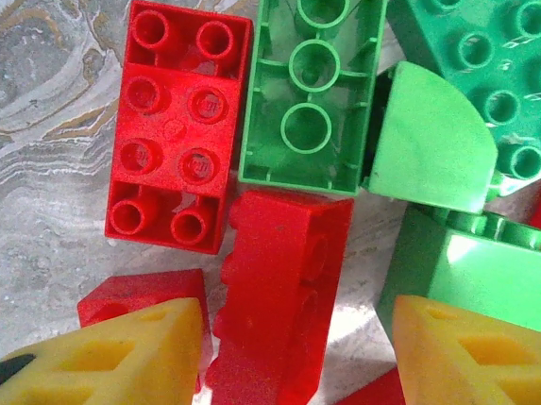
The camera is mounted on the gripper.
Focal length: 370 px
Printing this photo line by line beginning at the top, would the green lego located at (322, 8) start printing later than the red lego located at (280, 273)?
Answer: No
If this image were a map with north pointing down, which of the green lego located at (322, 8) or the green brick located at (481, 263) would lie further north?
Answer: The green brick
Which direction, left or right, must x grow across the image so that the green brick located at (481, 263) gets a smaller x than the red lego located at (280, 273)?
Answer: Left
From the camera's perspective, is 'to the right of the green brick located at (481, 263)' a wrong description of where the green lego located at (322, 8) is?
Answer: Yes
